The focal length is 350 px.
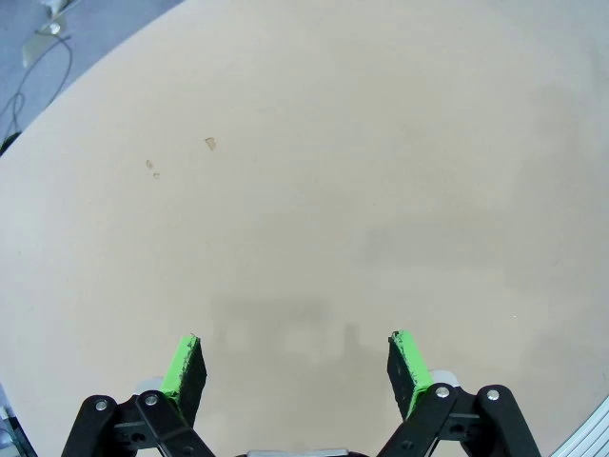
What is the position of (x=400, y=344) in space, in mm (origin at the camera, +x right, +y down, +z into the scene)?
(39, 41, 123)

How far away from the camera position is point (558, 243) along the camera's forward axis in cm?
24.3

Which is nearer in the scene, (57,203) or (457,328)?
(457,328)

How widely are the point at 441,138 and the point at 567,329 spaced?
0.21 metres

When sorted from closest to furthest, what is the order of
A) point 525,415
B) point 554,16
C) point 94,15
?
1. point 525,415
2. point 554,16
3. point 94,15

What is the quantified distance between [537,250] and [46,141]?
50.1 centimetres

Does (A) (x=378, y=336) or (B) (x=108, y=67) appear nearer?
(A) (x=378, y=336)

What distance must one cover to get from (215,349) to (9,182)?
1.041ft

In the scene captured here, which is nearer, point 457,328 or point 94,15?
point 457,328

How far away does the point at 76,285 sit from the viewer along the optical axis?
0.27 meters

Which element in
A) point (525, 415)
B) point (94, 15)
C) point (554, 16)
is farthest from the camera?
point (94, 15)

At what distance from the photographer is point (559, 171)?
0.25 metres

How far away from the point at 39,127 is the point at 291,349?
36.8cm

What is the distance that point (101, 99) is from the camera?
0.30 m

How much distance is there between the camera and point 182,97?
0.29 meters

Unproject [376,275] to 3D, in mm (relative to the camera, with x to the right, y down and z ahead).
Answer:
(59, 30, 253)

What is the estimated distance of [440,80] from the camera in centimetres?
27.0

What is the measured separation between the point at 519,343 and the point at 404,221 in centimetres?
14.4

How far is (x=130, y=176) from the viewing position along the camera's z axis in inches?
11.13

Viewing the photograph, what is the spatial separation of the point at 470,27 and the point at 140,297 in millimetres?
405

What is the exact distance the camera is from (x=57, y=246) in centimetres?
28.1

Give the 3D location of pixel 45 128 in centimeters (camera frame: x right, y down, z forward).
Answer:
(-28.8, -12.3, 30.6)

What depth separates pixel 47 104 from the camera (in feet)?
4.77
